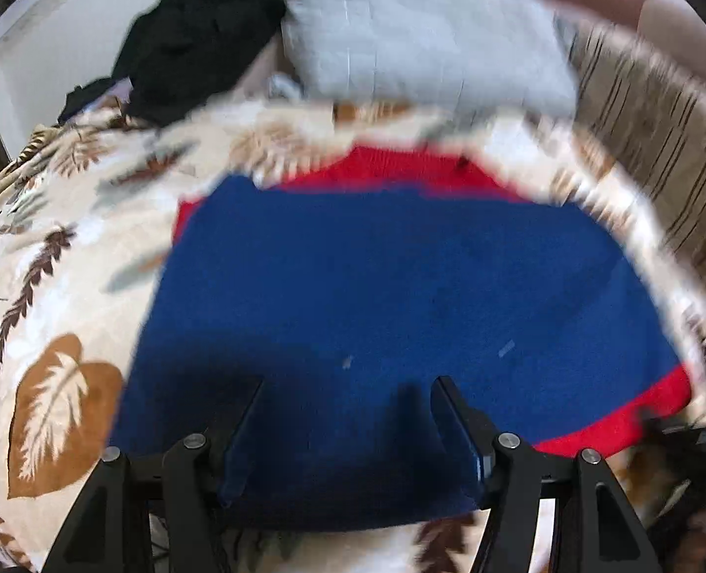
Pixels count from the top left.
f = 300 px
Query: Camera distance of the sweater at pixel (390,300) in centimeters? Roughly is fine. Don't use digits.
Result: sixteen centimetres
Query: How far does the spot at (156,373) lie from the point of view of this shot in centimeters? Roughly is fine. Don't use digits.
Result: thirteen centimetres
Query: Give me the range from the camera to the spot at (514,93). In centimeters, please. Roughly is fine. Don't use digits.
Result: thirty-eight centimetres
Query: Which one is closer to the lens, the spot at (452,498) or the spot at (545,292), in this image?
Result: the spot at (452,498)
Query: More than 30 centimetres between the camera and the spot at (412,421)?
Result: no
